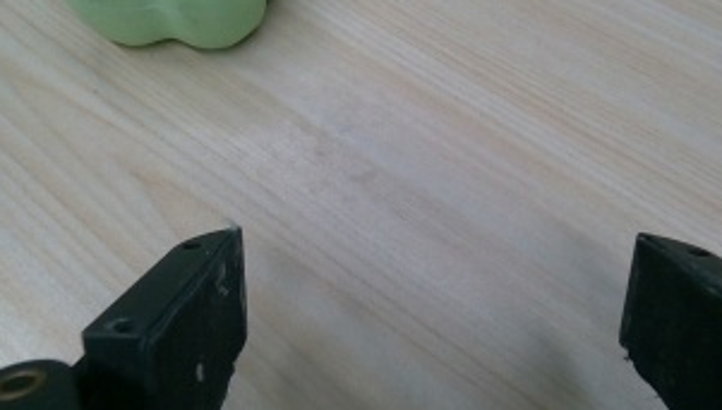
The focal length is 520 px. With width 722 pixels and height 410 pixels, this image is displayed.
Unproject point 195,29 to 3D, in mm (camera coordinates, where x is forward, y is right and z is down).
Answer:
(138, -43, -45)

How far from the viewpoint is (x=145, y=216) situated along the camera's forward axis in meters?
0.13

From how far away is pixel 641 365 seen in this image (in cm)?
8.7

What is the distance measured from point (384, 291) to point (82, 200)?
78mm

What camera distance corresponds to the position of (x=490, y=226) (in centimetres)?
12.7

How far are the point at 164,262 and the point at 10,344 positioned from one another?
0.06m

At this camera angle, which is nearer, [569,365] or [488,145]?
[569,365]

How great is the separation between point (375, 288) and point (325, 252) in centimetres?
1.5

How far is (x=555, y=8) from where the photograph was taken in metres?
0.16

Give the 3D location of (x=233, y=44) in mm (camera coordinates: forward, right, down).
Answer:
(153, -36, -46)

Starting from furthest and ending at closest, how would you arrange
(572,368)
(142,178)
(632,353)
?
(142,178), (572,368), (632,353)

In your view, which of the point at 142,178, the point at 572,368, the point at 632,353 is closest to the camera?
the point at 632,353

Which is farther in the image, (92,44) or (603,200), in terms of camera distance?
(92,44)

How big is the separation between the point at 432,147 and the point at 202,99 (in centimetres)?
6.4

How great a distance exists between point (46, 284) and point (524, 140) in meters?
0.12

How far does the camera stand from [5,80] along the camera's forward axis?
147 mm

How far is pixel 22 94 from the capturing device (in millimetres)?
145

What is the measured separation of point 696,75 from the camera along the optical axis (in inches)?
5.82

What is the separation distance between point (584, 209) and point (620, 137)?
0.03m

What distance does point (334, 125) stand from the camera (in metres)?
0.14

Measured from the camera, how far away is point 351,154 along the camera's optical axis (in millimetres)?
136

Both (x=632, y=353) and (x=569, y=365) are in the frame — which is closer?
(x=632, y=353)

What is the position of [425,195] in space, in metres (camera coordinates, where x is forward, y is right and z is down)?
(0.131, 0.016, -0.002)
